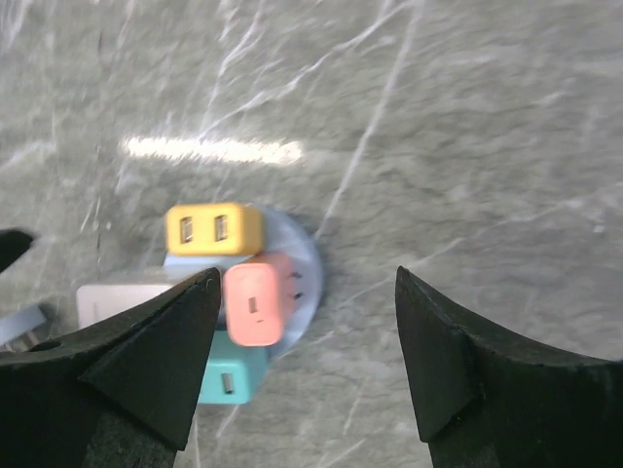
Hey, which is nearer the camera, pixel x=114, y=448 or pixel x=542, y=141? Reply in plain English.
pixel x=114, y=448
From where this photo was taken, how far away is pixel x=439, y=378? Reply in plain English.
Approximately 9.2cm.
Please report the distance between the lens and pixel x=395, y=25. Reply in plain English.
Estimated at 23.9cm.
What's the camera's distance to pixel x=472, y=56? Reply in plain English.
Looks like 23.5cm.
need distance pixel x=395, y=25 to pixel x=542, y=141
Reply in plain English.
They're about 11.7cm apart.
what depth is pixel x=550, y=270 at
Reply in plain English.
24.2cm.
I'd like the distance from the camera to pixel x=598, y=186. Reply in plain English.
The depth is 23.4cm.
Work out how far pixel x=550, y=270 is from pixel x=439, y=378. Reply in plain English.
I get 19.1cm.
